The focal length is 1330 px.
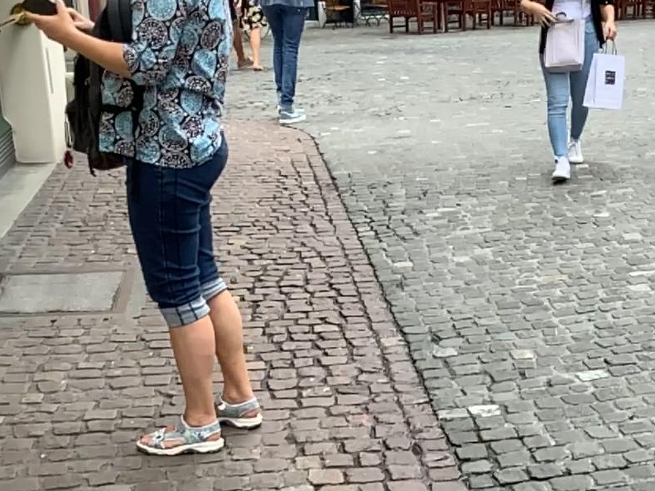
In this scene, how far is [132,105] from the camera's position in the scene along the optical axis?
12.2 feet

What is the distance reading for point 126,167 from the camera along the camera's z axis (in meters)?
3.85

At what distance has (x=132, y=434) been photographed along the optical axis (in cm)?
408

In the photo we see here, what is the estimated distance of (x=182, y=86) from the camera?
144 inches

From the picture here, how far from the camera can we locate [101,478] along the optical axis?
3762mm

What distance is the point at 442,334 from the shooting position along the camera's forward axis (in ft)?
15.9
